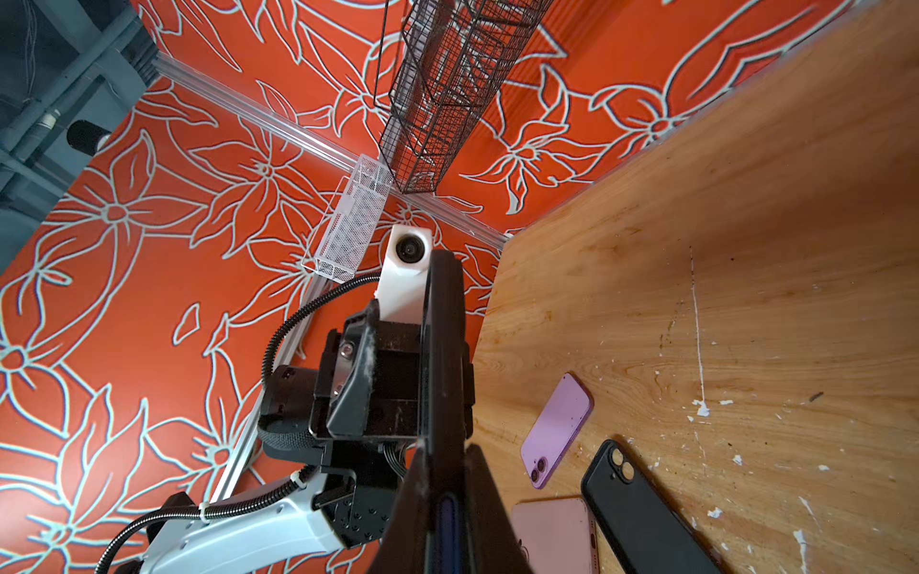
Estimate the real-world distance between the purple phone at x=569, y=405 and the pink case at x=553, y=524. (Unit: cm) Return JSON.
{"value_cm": 13.4}
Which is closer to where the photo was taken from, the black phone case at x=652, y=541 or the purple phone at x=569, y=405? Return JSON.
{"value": "black phone case"}
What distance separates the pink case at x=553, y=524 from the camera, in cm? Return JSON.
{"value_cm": 38.8}
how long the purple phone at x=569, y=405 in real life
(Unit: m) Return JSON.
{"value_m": 0.145}
